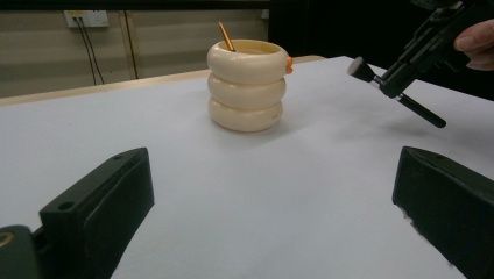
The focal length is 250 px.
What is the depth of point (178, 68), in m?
1.611
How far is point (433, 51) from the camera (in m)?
0.274
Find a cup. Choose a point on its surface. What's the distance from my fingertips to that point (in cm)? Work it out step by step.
Where the fingertips would meet: pixel (268, 156), depth ~ 11.4 cm
Cup: pixel (249, 70), depth ~ 27.9 cm
Forward = object depth - fingertip depth = 27.9 - 11.4 = 16.5 cm
Right of the fingertips ~ -0.7 cm
Down from the fingertips ~ -8.4 cm
Distance = sqrt(forward**2 + right**2 + down**2) = sqrt(16.5**2 + (-0.7)**2 + (-8.4)**2) = 18.5 cm
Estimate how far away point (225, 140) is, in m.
0.313
